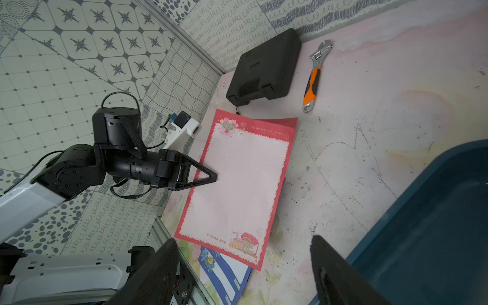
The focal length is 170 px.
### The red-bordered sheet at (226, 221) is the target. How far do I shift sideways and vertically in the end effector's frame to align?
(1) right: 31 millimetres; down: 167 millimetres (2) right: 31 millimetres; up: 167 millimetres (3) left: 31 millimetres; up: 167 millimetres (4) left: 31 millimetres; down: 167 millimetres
4

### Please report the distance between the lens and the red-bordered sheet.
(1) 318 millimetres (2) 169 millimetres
1

